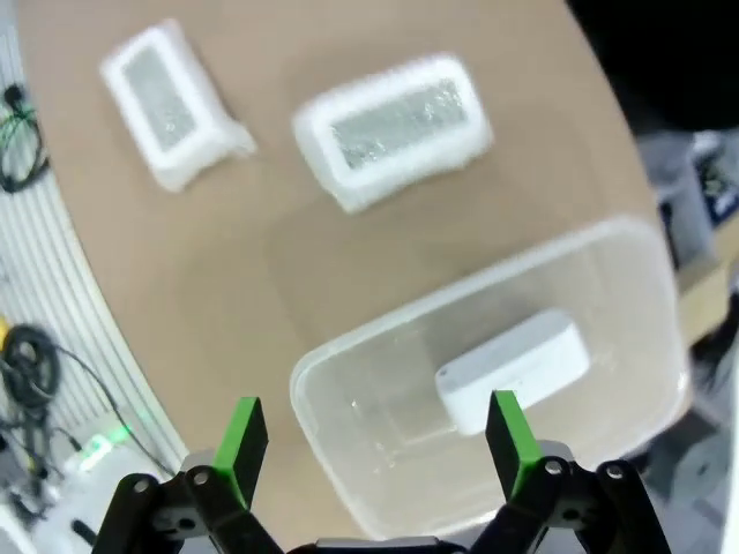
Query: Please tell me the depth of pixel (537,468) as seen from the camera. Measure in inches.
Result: ~4 inches
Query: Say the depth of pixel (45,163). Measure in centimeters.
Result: ~51 centimeters
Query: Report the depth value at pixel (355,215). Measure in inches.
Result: ~15 inches
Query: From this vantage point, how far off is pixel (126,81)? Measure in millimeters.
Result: ~315 millimeters
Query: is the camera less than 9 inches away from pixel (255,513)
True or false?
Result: false
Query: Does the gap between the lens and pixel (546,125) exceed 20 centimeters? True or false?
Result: true
